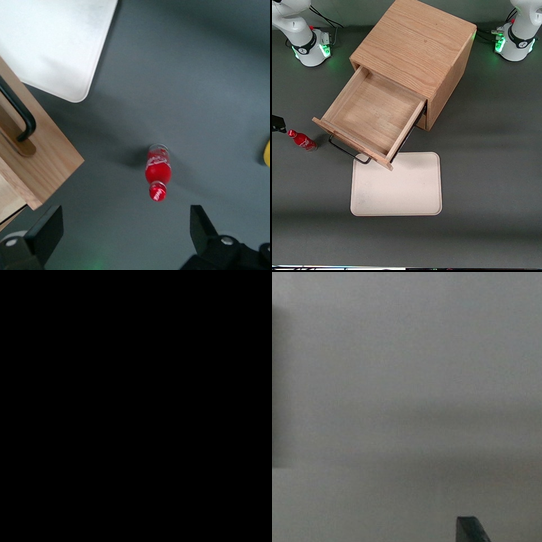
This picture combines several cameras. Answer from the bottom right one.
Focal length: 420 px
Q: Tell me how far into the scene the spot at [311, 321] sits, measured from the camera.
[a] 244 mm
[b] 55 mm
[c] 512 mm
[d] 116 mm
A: c
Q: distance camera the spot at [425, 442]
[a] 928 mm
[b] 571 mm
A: b
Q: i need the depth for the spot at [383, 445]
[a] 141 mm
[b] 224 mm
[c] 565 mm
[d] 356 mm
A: c
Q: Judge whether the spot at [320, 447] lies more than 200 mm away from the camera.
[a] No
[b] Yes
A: b
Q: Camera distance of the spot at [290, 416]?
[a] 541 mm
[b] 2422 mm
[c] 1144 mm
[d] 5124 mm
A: a
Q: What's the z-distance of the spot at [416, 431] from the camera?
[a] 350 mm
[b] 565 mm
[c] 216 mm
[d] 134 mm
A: b
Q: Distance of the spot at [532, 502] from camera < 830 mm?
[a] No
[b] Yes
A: b
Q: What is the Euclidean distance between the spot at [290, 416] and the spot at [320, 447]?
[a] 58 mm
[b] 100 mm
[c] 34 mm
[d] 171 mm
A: a
